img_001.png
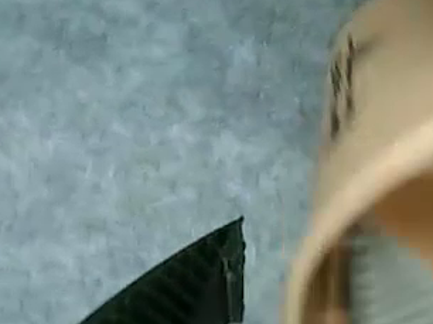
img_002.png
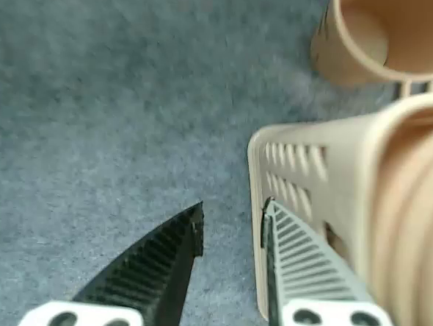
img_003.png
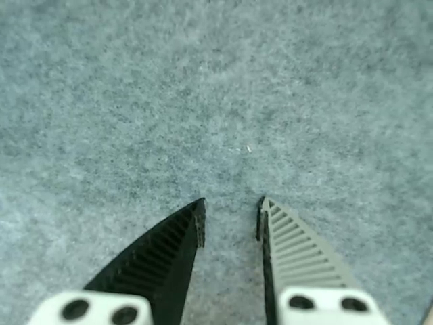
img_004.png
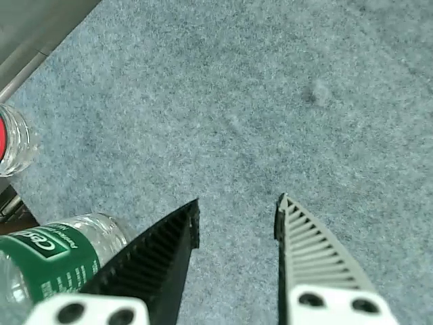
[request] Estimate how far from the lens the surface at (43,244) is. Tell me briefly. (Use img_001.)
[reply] Looks like 19.4 centimetres.
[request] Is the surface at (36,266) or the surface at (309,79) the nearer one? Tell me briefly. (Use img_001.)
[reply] The surface at (309,79) is closer to the camera.
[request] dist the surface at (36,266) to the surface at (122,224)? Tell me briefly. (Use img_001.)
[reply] roughly 3.1 centimetres
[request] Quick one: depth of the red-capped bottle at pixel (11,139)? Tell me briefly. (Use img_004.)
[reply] 23.5 centimetres, roughly.
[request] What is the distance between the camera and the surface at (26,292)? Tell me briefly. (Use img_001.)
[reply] The depth is 20.2 centimetres.
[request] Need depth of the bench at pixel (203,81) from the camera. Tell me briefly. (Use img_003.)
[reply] Approximately 10.7 centimetres.
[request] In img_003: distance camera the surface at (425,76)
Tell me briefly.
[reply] About 10.5 centimetres.
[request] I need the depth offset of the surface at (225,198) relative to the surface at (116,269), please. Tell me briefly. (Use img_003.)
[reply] Looks like 3.2 centimetres.
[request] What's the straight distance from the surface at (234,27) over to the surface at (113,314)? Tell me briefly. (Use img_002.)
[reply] That's roughly 21.4 centimetres.
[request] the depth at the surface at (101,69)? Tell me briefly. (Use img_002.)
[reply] About 24.3 centimetres from the camera.
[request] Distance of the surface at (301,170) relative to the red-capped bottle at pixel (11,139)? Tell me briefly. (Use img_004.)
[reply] Straight line: 22.1 centimetres.
